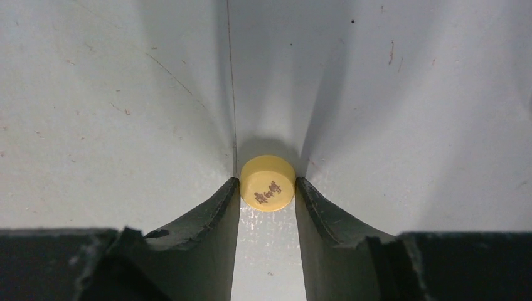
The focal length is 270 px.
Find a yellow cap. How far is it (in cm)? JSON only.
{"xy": [268, 174], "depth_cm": 13.4}
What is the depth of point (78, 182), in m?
0.161
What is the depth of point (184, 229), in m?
0.081
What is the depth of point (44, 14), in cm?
11.2
